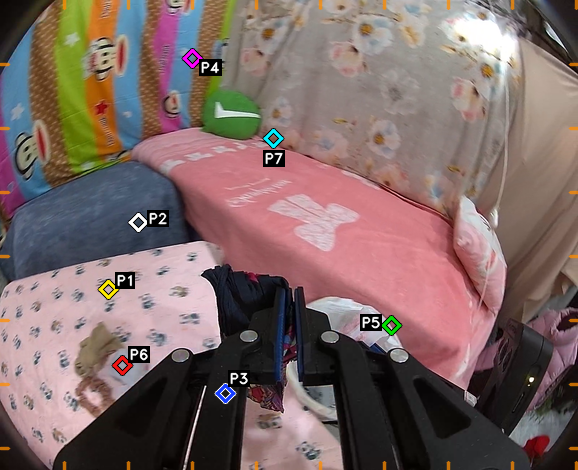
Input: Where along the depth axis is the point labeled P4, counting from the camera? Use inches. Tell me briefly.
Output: That's 30.7 inches.
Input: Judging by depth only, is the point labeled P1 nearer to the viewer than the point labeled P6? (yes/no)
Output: No
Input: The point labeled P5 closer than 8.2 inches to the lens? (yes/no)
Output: No
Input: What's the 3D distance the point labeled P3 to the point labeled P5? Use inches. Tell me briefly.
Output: About 20.2 inches.
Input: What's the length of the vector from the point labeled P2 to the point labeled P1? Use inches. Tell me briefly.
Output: About 15.3 inches.
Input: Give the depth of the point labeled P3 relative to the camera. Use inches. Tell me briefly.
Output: 1.9 inches, roughly.
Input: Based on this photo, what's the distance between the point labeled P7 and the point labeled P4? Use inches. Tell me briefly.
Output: Roughly 26.6 inches in a straight line.
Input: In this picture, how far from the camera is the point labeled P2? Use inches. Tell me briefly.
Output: Somewhere near 25.8 inches.
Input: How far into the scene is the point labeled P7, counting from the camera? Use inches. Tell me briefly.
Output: The depth is 48.0 inches.
